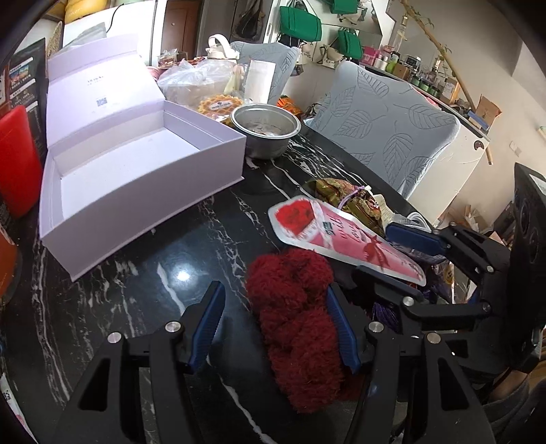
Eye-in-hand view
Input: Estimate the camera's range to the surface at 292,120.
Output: approximately 27.8 cm
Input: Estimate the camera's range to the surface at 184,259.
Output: approximately 16.5 cm
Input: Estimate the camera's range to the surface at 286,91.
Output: approximately 188.4 cm
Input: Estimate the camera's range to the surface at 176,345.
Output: approximately 6.1 cm
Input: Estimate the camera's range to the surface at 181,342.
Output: approximately 6.3 cm
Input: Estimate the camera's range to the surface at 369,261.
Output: approximately 14.0 cm
